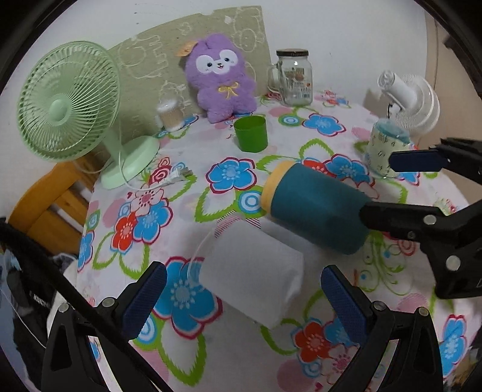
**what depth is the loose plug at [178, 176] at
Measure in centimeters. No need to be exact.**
approximately 27 cm

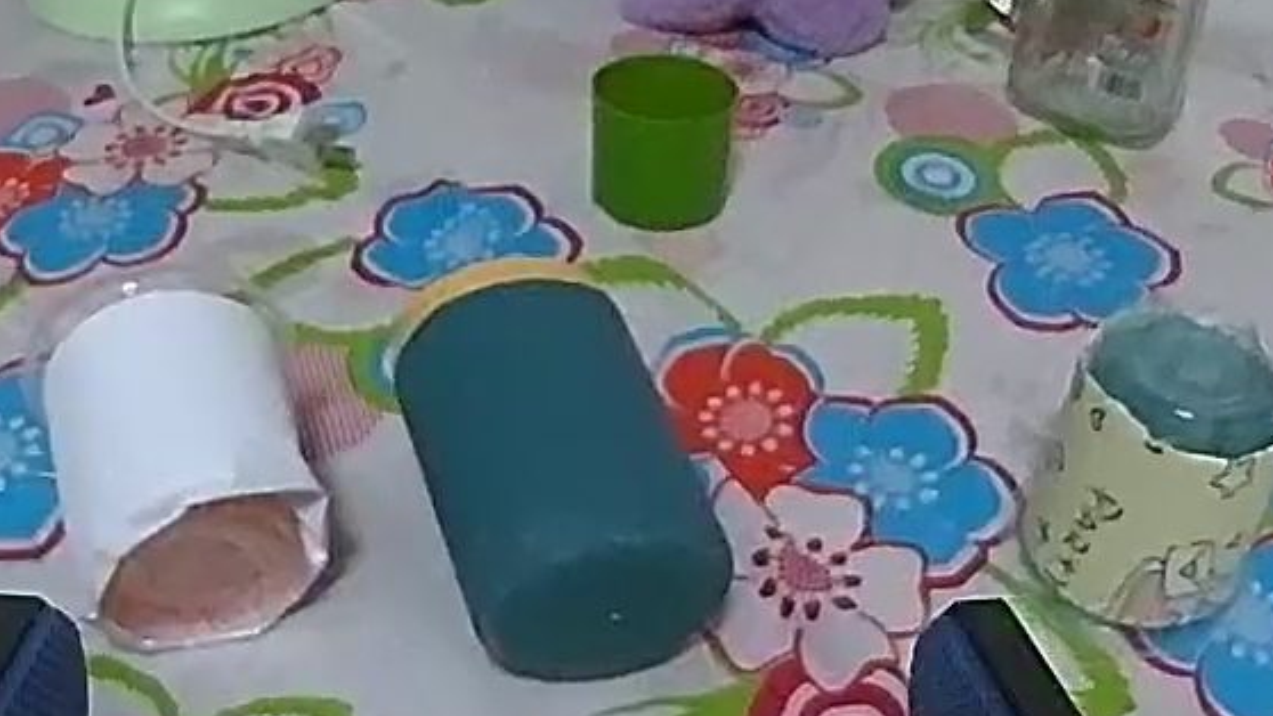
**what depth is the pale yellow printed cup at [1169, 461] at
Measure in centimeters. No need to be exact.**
approximately 31 cm

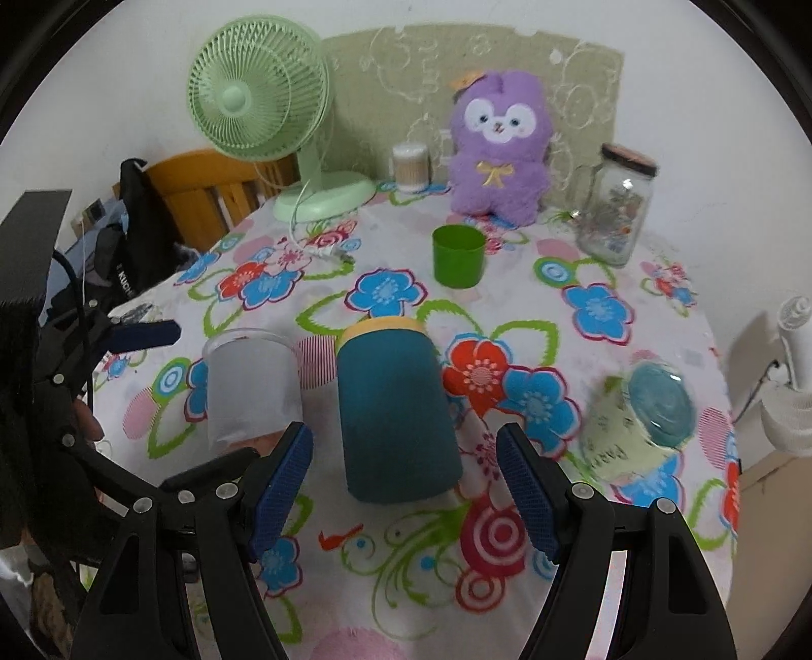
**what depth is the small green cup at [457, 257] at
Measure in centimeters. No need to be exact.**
approximately 27 cm

